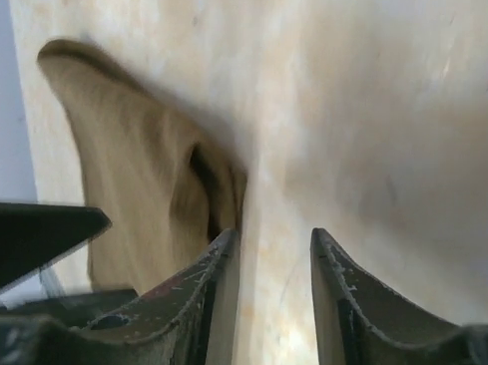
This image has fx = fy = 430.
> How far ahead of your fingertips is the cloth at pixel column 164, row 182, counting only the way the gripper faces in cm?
5.1
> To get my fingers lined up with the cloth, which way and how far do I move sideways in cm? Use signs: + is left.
5.5
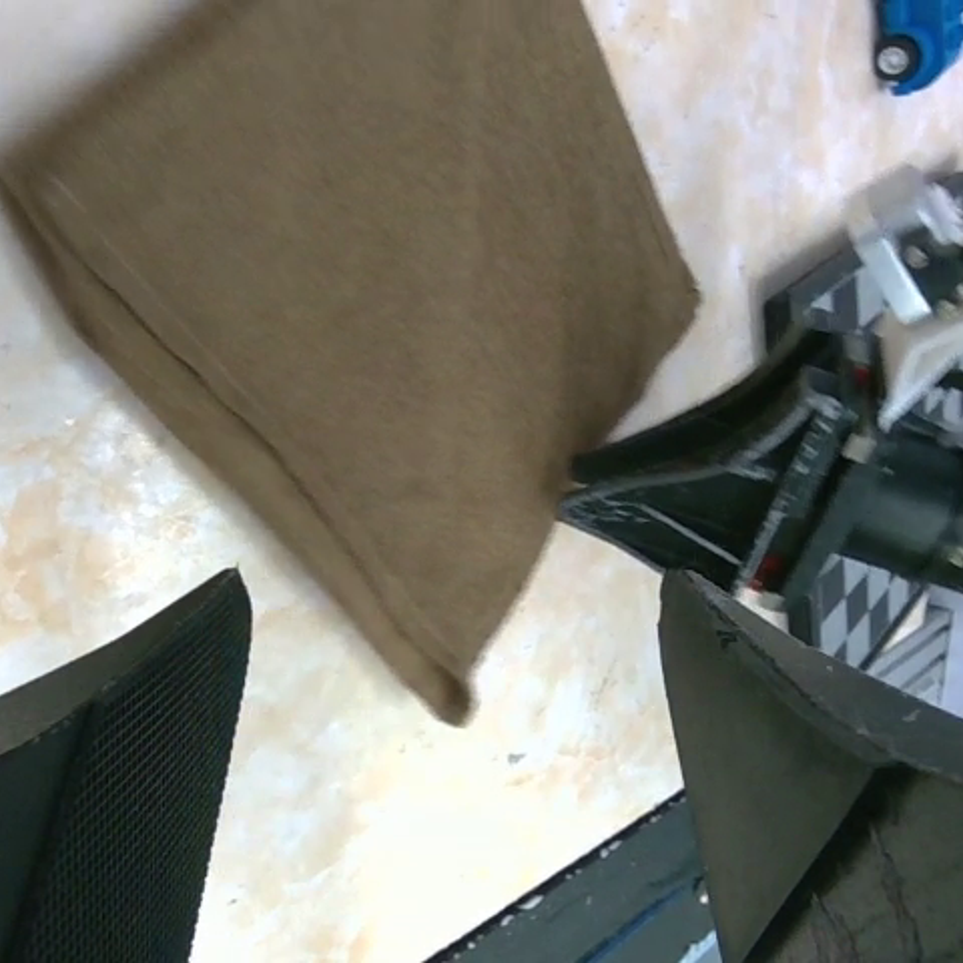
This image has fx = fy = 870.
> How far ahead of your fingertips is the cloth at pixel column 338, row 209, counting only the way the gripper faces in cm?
16.7
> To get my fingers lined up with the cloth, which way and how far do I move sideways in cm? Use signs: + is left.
3.9
